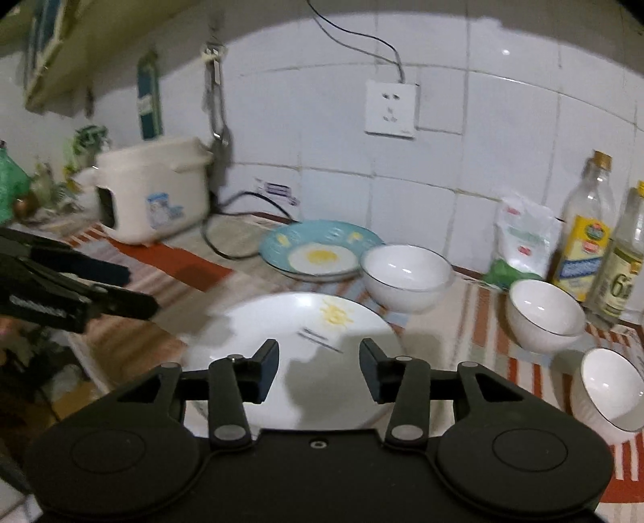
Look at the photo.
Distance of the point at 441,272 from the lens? 378 millimeters
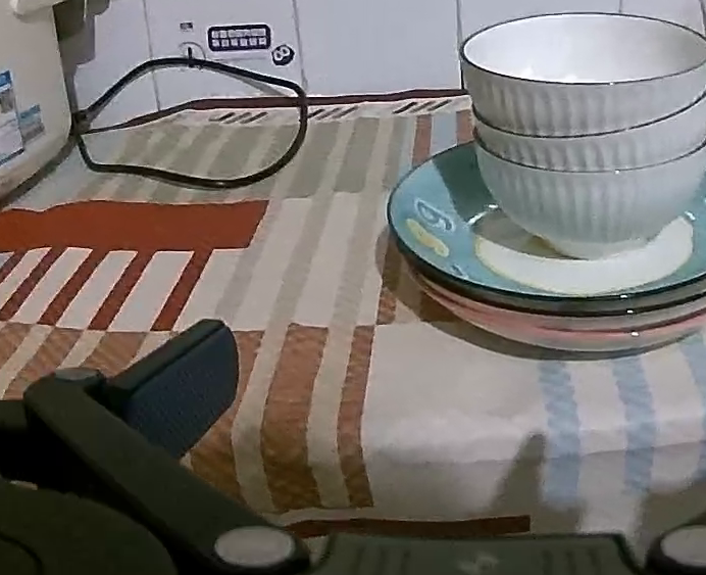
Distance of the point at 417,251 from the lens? 353 millimeters
